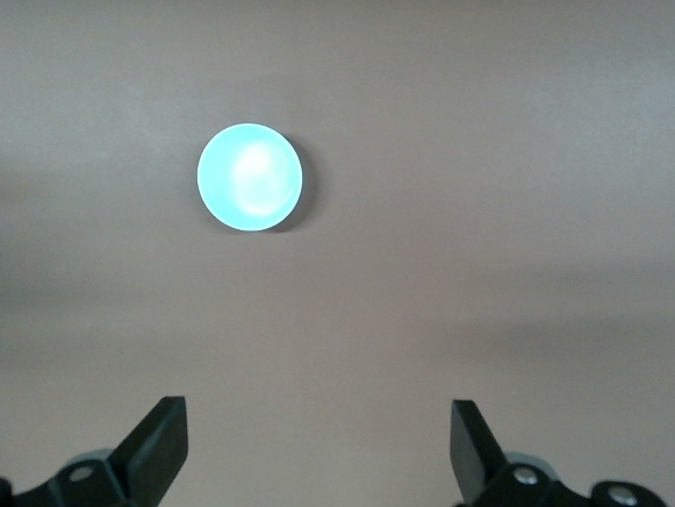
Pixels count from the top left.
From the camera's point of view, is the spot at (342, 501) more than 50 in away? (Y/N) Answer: N
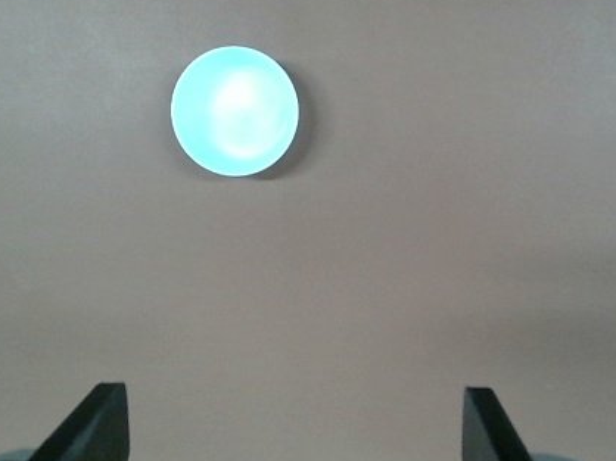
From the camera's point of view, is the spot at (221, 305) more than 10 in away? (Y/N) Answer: Y
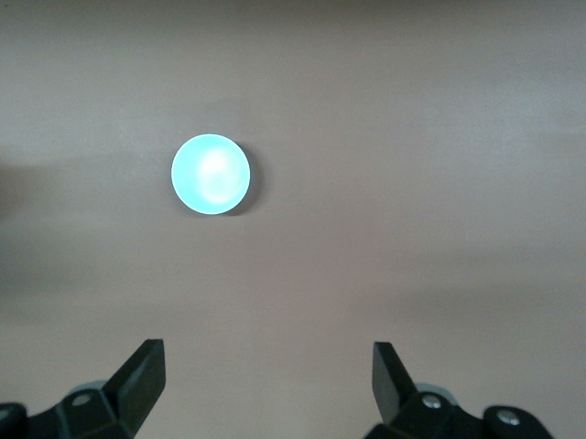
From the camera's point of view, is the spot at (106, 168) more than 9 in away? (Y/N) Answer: Y
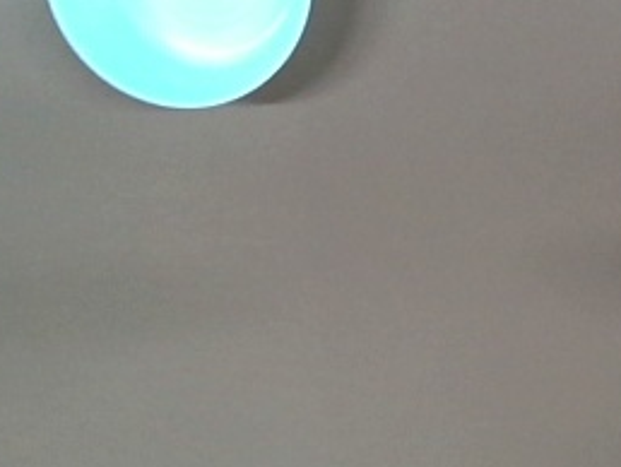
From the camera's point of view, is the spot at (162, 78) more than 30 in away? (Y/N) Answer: N
